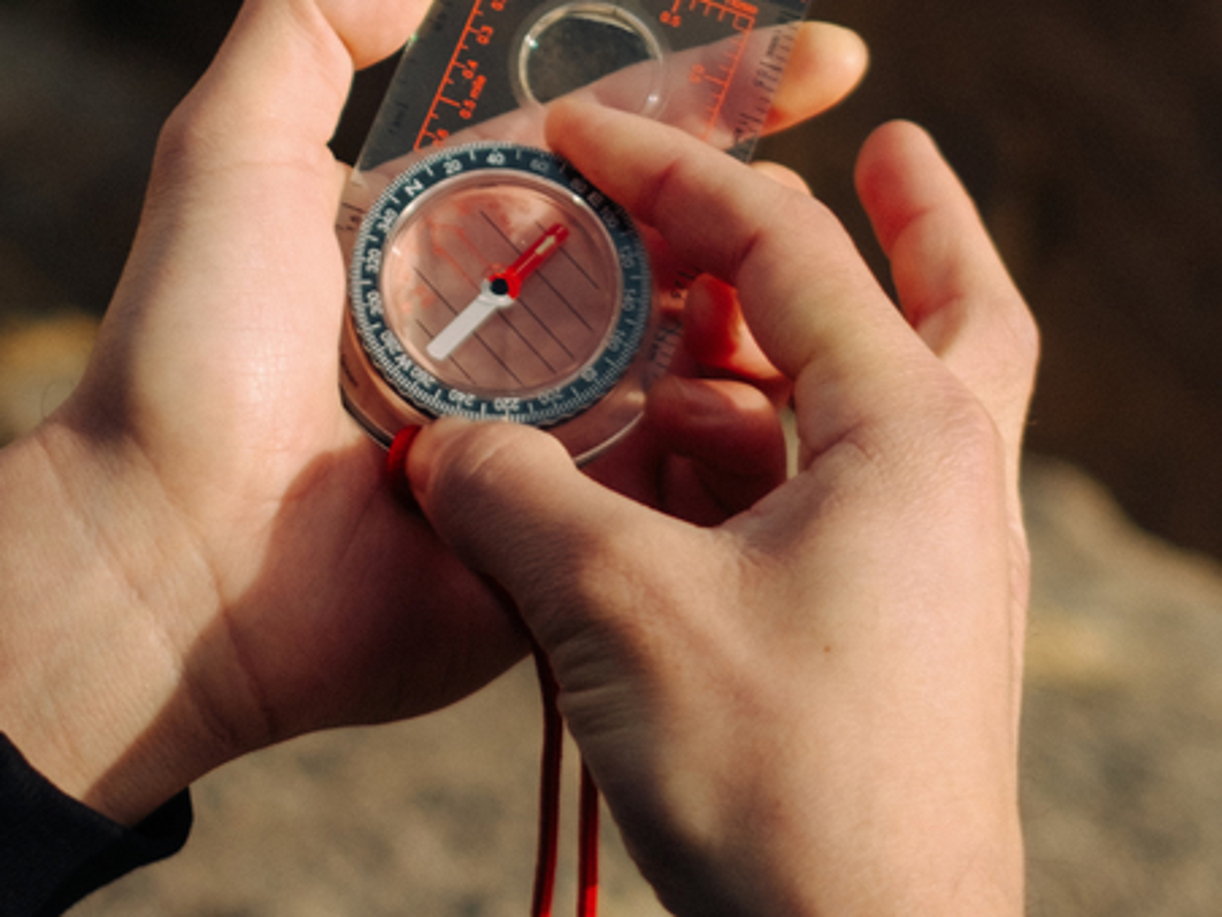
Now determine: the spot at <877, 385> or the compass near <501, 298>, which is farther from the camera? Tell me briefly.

The more distant is the compass near <501, 298>.

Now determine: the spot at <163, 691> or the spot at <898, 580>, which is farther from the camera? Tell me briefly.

The more distant is the spot at <163, 691>.

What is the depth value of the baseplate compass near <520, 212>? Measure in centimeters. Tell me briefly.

About 40.6 centimetres.

